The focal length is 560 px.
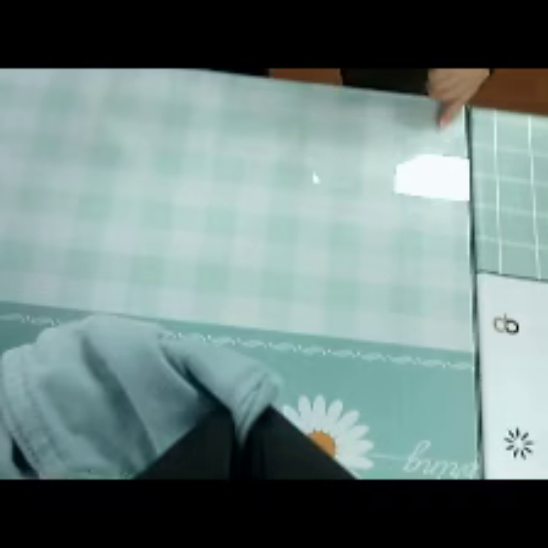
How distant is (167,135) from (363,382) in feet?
1.342

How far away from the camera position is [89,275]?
0.674m

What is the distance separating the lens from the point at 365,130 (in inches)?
30.43

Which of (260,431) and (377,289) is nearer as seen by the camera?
(260,431)

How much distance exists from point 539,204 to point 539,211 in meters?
0.011

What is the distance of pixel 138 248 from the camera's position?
691 millimetres

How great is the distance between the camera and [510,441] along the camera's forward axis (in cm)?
63.2

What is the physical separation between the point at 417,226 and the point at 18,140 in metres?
0.528

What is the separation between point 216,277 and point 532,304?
39.1cm

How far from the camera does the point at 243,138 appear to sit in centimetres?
75.6

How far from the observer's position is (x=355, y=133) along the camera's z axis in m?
0.770

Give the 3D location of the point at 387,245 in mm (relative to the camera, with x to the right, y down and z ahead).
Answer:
(191, -76, 712)

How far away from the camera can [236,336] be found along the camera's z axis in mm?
657

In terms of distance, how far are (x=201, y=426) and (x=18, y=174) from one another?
641mm

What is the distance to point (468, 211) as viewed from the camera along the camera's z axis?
0.738 metres

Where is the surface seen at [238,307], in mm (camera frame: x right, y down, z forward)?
(1, 2, 671)

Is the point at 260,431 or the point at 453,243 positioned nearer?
the point at 260,431

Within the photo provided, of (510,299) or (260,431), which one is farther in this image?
(510,299)

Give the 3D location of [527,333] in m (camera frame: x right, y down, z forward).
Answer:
(0.351, 0.034, 0.682)

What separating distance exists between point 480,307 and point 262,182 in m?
0.315

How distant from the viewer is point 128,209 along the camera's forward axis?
27.86 inches
